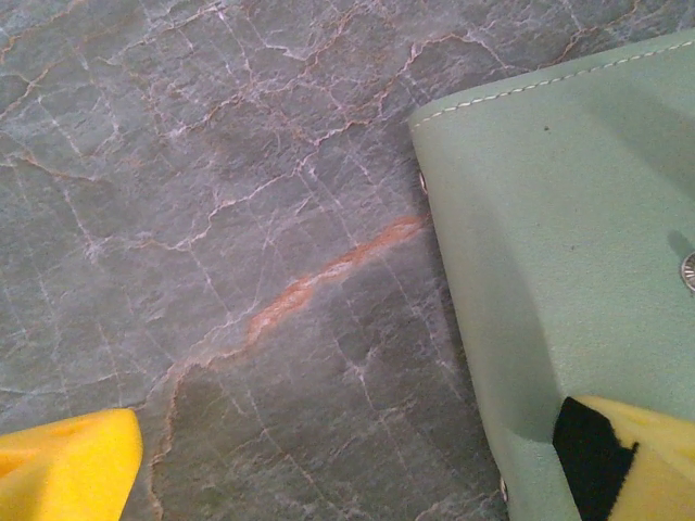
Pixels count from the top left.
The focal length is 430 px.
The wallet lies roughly 0.072 meters from the fingertips.
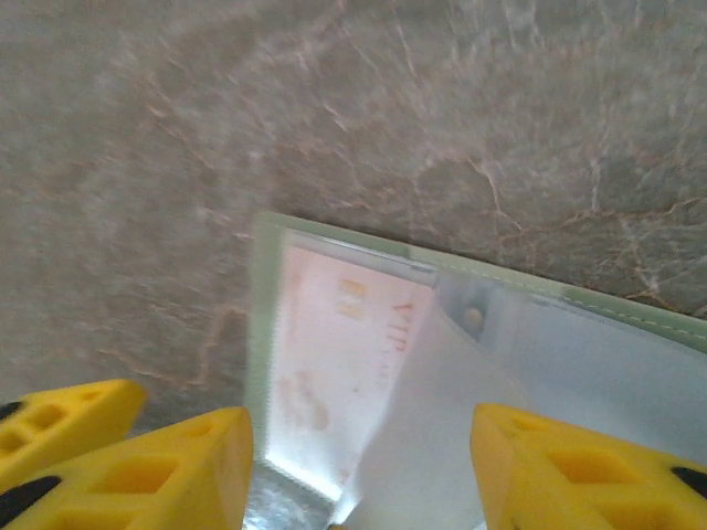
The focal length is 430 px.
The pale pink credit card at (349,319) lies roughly 0.047 meters from the fingertips.
